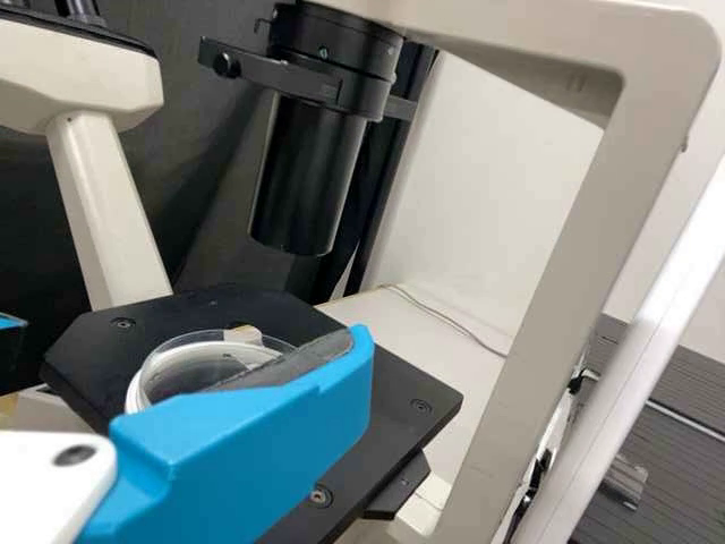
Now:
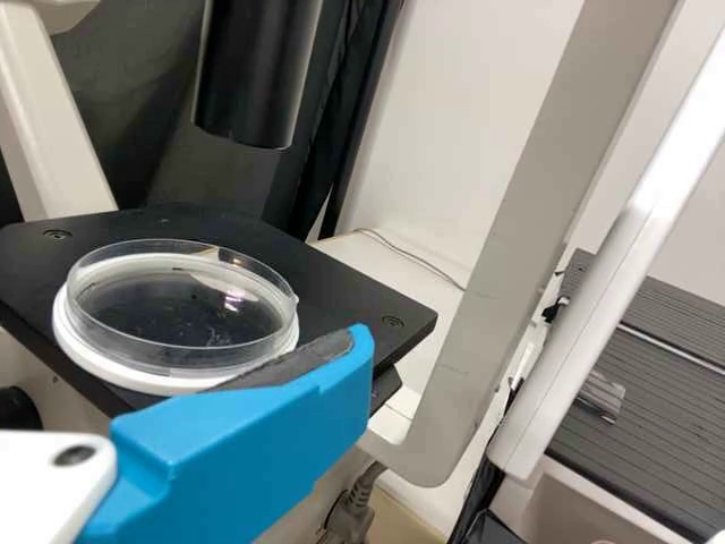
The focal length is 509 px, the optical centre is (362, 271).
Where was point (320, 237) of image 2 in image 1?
[345, 293]
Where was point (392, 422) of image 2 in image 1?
[422, 512]
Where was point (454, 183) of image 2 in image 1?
[478, 242]
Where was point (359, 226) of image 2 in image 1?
[384, 281]
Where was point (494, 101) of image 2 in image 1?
[517, 166]
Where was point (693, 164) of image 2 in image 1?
[697, 284]
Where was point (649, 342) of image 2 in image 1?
[673, 419]
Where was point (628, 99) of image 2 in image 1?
[628, 251]
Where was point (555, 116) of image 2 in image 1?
[566, 258]
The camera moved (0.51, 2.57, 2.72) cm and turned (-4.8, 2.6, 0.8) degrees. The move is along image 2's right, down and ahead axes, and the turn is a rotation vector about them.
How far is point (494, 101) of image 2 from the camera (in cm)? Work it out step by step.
In image 1: (517, 166)
Lens distortion: small
Corrected for the turn = (517, 166) rotated by (4.8, -2.6, -0.8) degrees = (493, 120)
Shift in y = 120 − 101 = 19 px
Pixels from centre = 120 − 271 = -151 px
Depth = (focal length × move down − pixels from centre × move ahead) / shift = (509 × 2.57 − (-151) × 2.72) / 19 = (1308.13 − (-410.72)) / 19 = 1718.85 / 19 = 90.5 cm
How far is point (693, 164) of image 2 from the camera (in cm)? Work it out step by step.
In image 1: (697, 284)
Lens distortion: small
Corrected for the turn = (697, 284) rotated by (4.8, -2.6, -0.8) degrees = (665, 237)
Shift in y = 237 − 164 = 73 px
Pixels from centre = 237 − 271 = -34 px
Depth = (focal length × move down − pixels from centre × move ahead) / shift = (509 × 2.57 − (-34) × 2.72) / 73 = (1308.13 − (-92.48)) / 73 = 1400.61 / 73 = 19.2 cm
